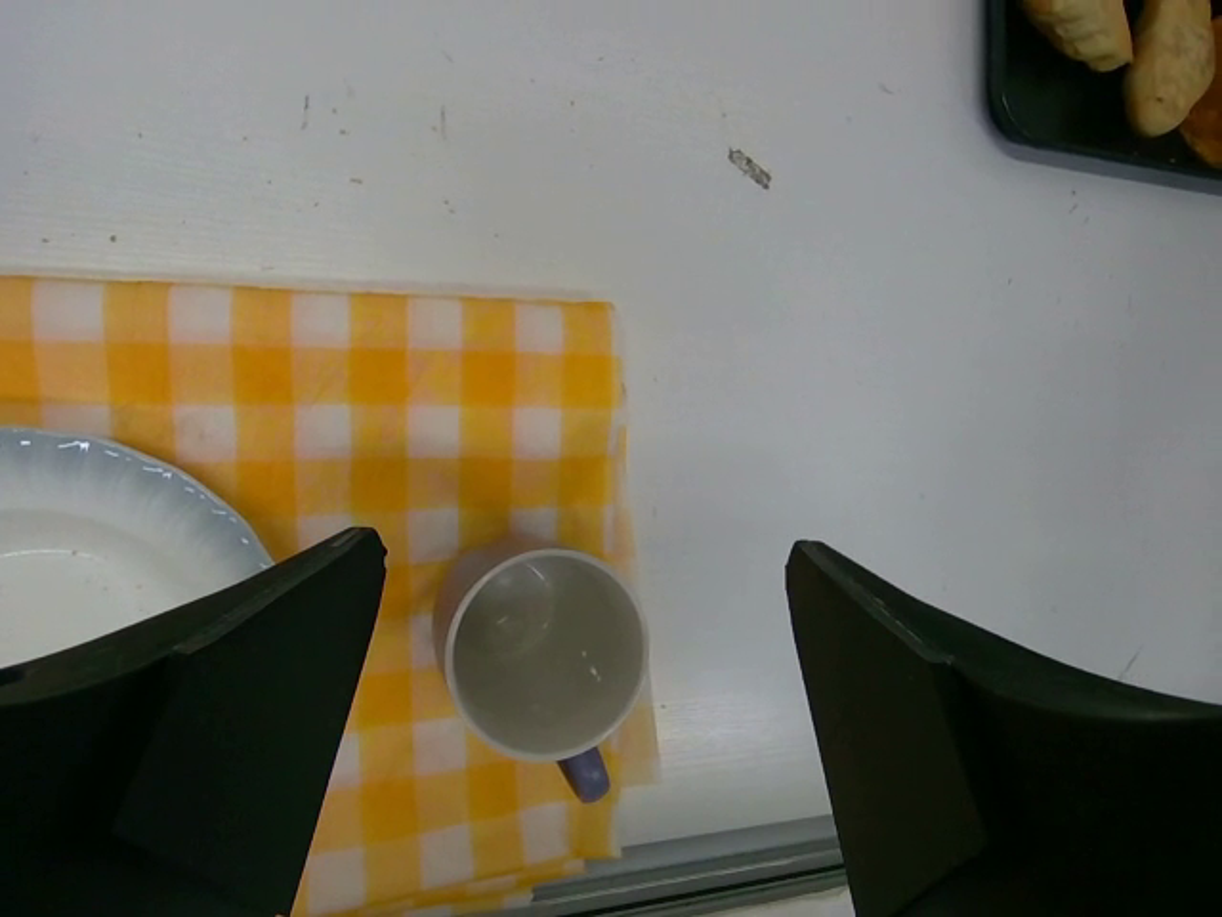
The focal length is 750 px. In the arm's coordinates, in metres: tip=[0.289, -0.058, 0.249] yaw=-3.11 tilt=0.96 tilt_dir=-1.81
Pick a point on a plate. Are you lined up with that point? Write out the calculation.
Plate: at (111, 535)
Where the gripper would land if it went straight down: (434, 513)
Offset right in the image: about -0.131 m
Offset up in the image: about -0.008 m
Image right, in the arm's axes = (cos(yaw), sin(yaw)) = (cos(-3.11), sin(-3.11)) = (-1.000, -0.032)
Image up, in the arm's axes = (-sin(yaw), cos(yaw)) = (0.032, -1.000)
Move = offset right * image right + offset up * image up = -0.131 * (-1.000, -0.032) + (-0.008) * (0.032, -1.000) = (0.131, 0.012) m
Goal = tip + move = (0.289, -0.058) + (0.131, 0.012) = (0.420, -0.046) m
Length of the move = sqrt(0.131^2 + 0.012^2) = 0.132 m
Lined up (within 0.02 m)? 0.132 >= 0.02, so no
